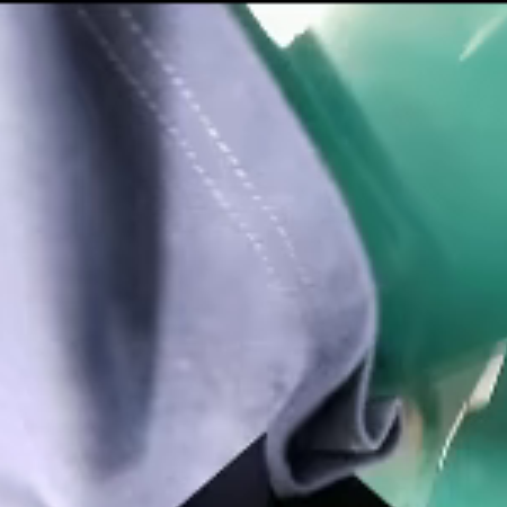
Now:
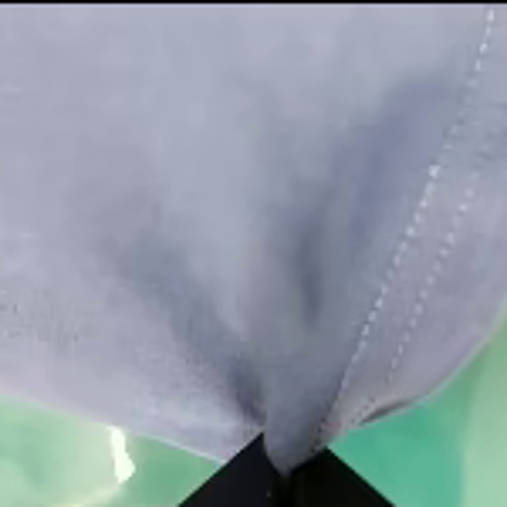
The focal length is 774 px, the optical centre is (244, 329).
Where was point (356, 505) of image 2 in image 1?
on the gripper
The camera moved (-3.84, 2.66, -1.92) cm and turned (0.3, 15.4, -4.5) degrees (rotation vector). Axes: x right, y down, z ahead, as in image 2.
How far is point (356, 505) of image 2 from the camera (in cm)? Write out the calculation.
Match in image 1: it moves with the camera, so can't triangulate
Estimated depth ≈ 12.6 cm
